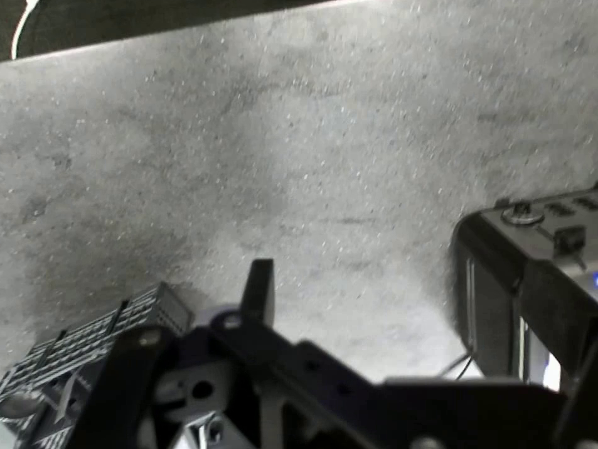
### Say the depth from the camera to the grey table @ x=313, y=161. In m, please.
0.584

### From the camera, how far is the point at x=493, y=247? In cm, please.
56.1

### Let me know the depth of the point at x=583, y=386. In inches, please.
3.3

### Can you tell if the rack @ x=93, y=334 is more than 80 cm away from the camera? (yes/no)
no

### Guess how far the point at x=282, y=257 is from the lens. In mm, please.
636

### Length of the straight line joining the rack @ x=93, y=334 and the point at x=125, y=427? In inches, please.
21.9

